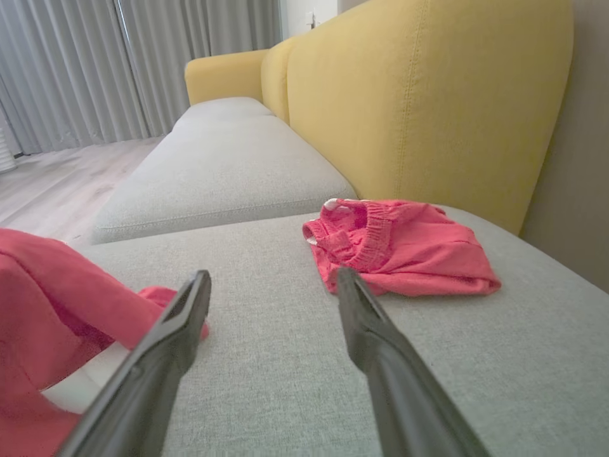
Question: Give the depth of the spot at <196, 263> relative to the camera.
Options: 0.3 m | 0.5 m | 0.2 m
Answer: 0.3 m

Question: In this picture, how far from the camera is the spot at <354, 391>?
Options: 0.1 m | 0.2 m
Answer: 0.2 m

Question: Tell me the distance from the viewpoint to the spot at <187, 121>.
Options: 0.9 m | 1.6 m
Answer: 1.6 m

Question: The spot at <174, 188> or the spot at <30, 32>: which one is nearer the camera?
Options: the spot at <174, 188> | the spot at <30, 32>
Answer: the spot at <174, 188>

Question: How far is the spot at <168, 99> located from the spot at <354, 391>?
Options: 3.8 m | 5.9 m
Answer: 3.8 m

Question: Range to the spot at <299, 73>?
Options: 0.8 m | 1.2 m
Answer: 1.2 m

